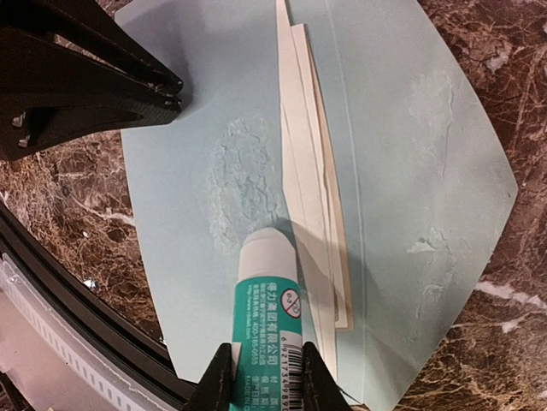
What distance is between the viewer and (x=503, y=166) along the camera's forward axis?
0.082m

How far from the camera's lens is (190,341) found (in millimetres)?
145

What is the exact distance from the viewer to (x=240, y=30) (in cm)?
10.5

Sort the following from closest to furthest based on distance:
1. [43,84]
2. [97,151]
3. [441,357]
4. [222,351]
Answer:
1. [43,84]
2. [222,351]
3. [441,357]
4. [97,151]

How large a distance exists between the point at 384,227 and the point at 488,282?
52 millimetres

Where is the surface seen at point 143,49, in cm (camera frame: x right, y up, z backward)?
(-4.5, 5.7, -9.0)

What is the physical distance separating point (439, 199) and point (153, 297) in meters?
0.146

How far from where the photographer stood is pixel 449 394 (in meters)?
0.103

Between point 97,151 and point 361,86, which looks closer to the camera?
point 361,86

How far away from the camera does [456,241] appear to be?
0.093 metres

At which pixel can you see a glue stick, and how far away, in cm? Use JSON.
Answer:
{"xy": [267, 292], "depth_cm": 8.9}

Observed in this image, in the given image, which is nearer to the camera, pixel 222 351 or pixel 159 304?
pixel 222 351

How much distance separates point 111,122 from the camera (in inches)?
4.08

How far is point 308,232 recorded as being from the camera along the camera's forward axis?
4.42 inches

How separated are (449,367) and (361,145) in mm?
107

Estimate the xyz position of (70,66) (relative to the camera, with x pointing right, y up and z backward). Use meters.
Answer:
(-0.057, 0.041, -0.066)

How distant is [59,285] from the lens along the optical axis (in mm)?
189

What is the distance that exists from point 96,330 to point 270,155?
0.184 meters
